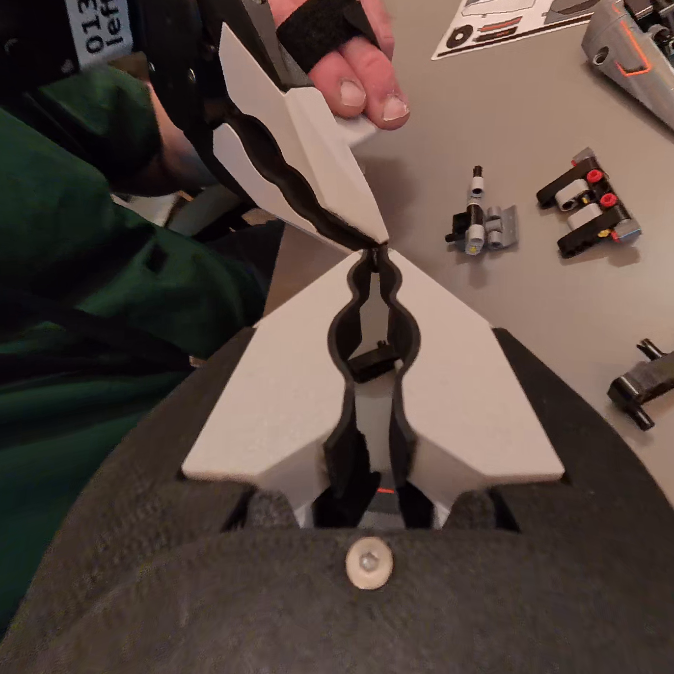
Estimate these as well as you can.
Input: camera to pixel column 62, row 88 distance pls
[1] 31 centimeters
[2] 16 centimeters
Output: 1
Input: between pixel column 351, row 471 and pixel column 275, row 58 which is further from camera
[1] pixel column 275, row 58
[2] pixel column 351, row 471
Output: 2
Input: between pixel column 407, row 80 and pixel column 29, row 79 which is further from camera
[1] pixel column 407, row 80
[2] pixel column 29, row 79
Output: 1
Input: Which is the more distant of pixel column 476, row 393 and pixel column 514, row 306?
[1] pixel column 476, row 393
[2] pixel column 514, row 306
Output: 2
